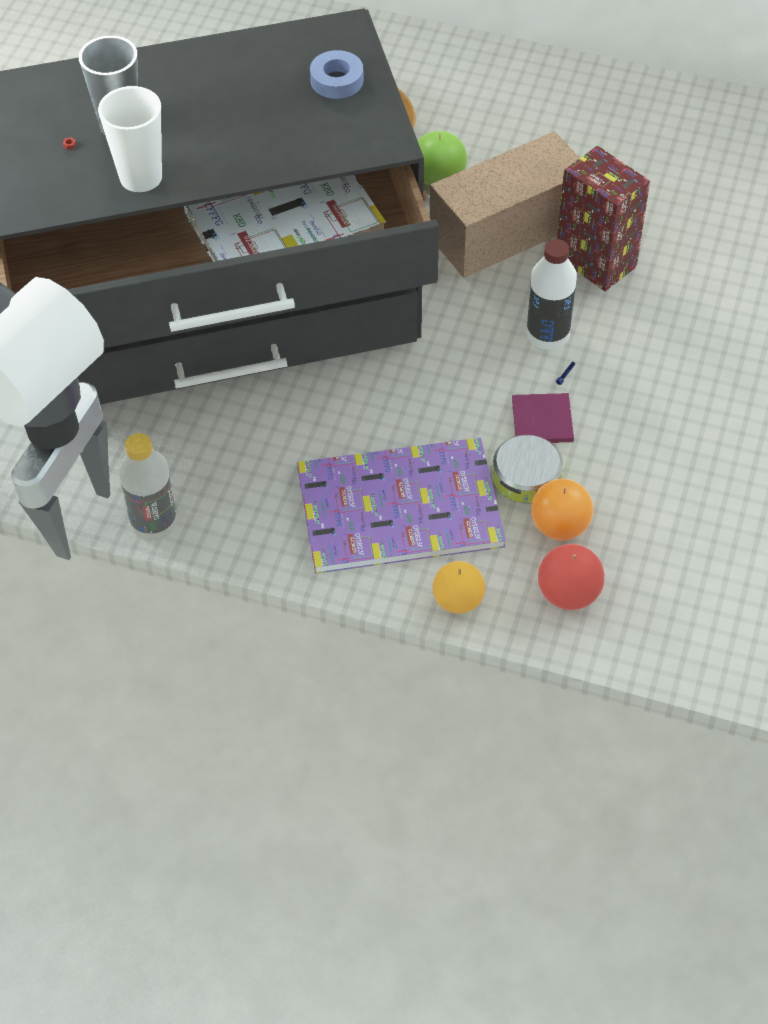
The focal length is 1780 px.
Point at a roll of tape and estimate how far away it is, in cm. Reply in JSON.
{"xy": [336, 65], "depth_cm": 213.8}
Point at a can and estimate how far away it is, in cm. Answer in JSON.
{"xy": [525, 466], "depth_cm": 215.5}
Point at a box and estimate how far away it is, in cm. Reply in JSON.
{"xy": [501, 204], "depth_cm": 231.9}
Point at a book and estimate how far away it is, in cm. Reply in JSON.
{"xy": [399, 505], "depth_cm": 214.9}
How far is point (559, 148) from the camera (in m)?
2.378
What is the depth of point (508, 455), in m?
2.165
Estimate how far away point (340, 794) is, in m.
2.620
